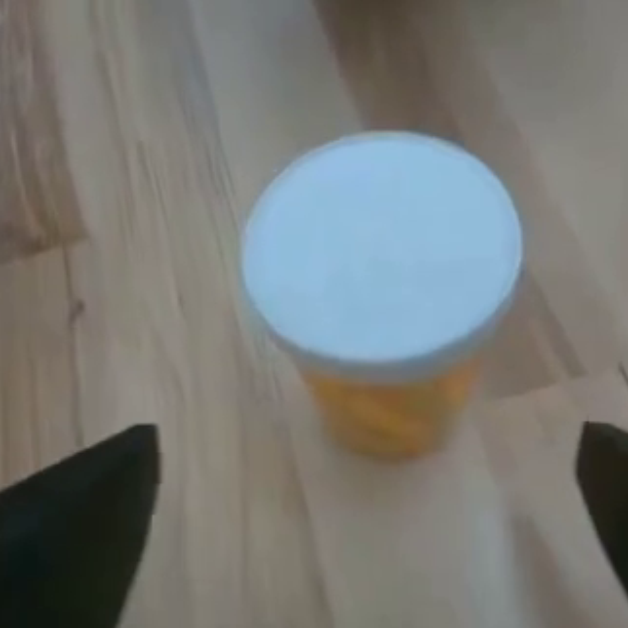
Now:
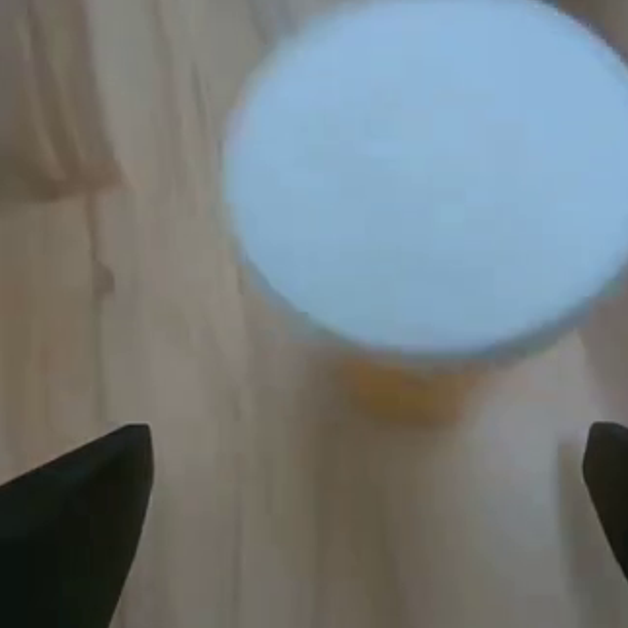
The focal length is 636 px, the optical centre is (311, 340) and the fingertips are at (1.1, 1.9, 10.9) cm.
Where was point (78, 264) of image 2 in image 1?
[58, 299]
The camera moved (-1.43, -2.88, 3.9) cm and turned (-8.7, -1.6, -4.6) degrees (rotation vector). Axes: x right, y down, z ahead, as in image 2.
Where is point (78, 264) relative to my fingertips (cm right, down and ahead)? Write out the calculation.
In image 1: (58, 299)
Lens distortion: small
Corrected for the turn = (58, 299) rotated by (8.7, 1.6, 4.6) degrees = (81, 181)
Shift in y = 181 - 264 = -83 px
Pixels from centre = 181 - 340 = -159 px
Depth = (focal length * move down - pixels from centre * move ahead) / shift = (636 * (-2.88) - (-159) * 3.9) / (-83) = (-1831.68 - (-620.1)) / (-83) = -1211.58 / (-83) = 14.6 cm
Right of the camera = (x - centre x) * depth / focal length = (78 - 311) * 14.6 / 636 = -5.3 cm
Down from the camera = (y - centre y) * depth / focal length = (264 - 340) * 14.6 / 636 = -1.7 cm
Offset = (right, down, depth) - fingertips = (-5.3, -1.7, 14.6) - (1.1, 1.9, 10.9) = (-6.4, -3.6, 3.7) cm
Between the fingers? no
